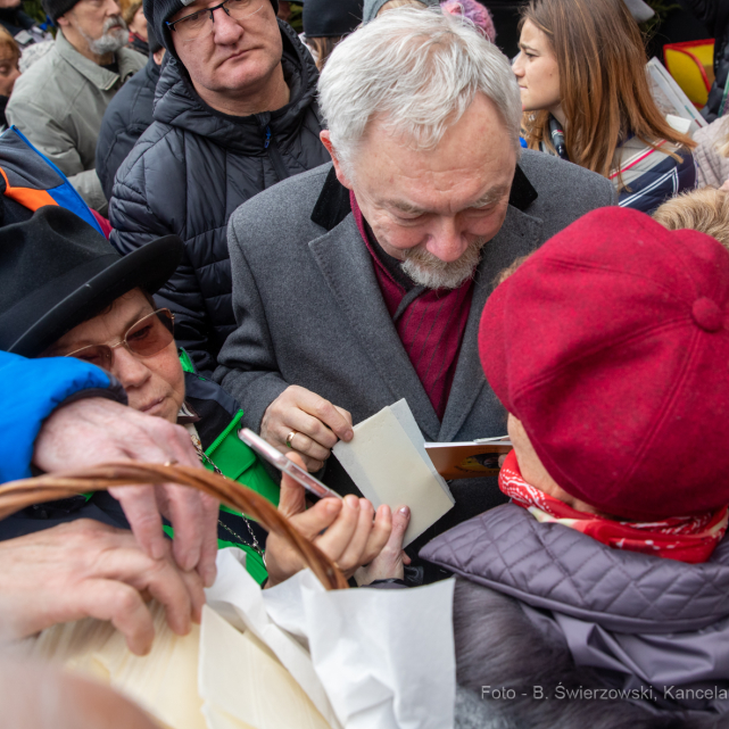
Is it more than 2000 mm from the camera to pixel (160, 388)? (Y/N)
N
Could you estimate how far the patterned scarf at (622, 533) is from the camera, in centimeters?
66.8
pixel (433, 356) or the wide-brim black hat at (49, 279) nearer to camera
wide-brim black hat at (49, 279)
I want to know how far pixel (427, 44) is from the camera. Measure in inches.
35.8
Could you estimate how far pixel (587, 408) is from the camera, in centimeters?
61.6
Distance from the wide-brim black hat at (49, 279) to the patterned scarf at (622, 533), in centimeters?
62.3
